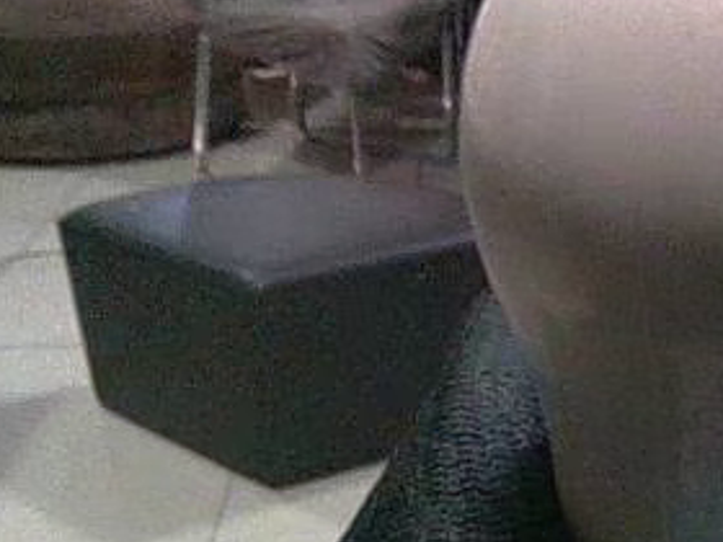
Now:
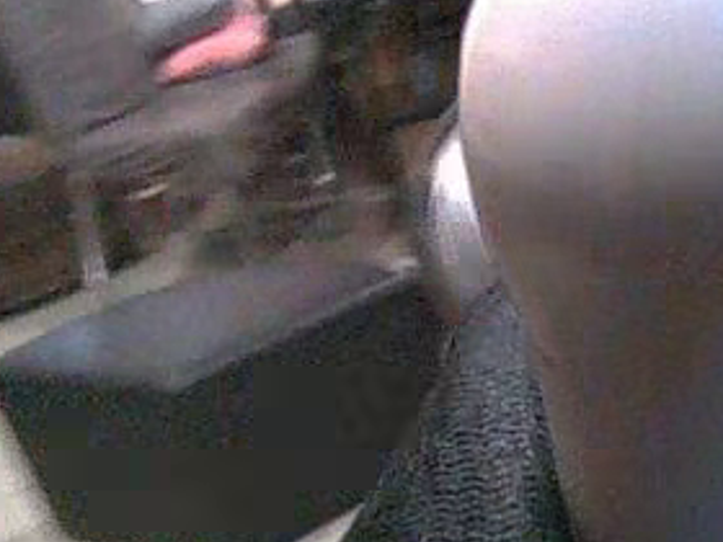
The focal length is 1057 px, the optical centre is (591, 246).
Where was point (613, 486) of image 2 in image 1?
on the gripper
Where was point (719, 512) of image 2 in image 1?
on the gripper
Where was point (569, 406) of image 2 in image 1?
on the gripper
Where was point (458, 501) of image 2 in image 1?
on the gripper
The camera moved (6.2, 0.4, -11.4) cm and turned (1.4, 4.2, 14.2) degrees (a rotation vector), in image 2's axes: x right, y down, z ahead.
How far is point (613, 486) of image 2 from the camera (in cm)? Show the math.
In image 1: it moves with the camera, so can't triangulate
Depth by eye ≈ 5.9 cm
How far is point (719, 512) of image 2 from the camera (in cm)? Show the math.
In image 1: it moves with the camera, so can't triangulate
Depth by eye ≈ 5.7 cm
